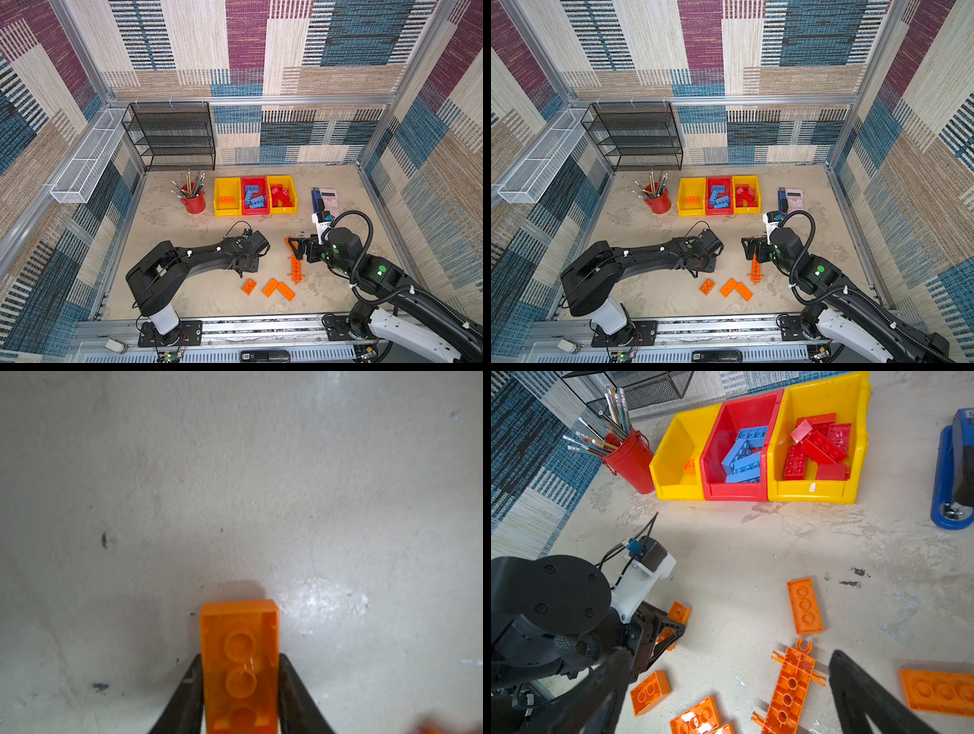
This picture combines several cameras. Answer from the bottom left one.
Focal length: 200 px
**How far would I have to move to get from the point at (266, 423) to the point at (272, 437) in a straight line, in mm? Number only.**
5

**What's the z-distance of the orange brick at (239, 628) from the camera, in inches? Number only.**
3.2

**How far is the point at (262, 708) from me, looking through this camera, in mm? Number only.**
87

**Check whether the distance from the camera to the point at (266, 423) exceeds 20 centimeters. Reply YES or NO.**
NO.

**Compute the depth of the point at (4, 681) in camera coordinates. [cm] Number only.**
9.3

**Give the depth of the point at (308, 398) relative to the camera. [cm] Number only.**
8.2

